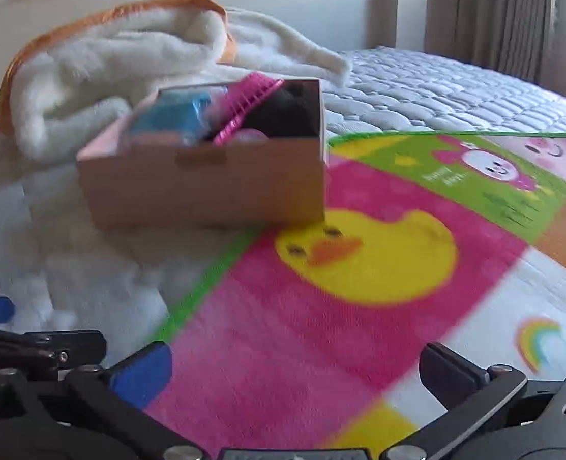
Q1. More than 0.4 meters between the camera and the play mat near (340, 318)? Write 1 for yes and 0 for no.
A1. 0

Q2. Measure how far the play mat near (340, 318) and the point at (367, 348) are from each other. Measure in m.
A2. ~0.025 meters

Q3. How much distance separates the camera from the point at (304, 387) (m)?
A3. ~0.168 meters

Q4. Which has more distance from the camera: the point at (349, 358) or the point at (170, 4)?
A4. the point at (170, 4)

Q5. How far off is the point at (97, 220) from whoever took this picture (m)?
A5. ~0.298 meters

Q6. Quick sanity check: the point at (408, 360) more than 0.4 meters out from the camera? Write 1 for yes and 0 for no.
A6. 0

